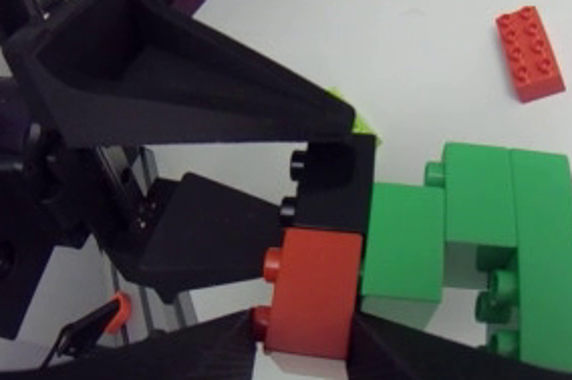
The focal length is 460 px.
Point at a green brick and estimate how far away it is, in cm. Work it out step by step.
Location: (401, 270)
Edges: (364, 251), (442, 259)
Apparent span = sqrt((442 - 364)**2 + (259 - 251)**2) = 78 px
True span ~ 1.9 cm
Distance = focal length * true span / apparent span = 460 * 1.9 / 78 = 11.2 cm
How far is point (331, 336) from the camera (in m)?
0.101
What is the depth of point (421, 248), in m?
0.107
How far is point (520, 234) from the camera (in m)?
0.105
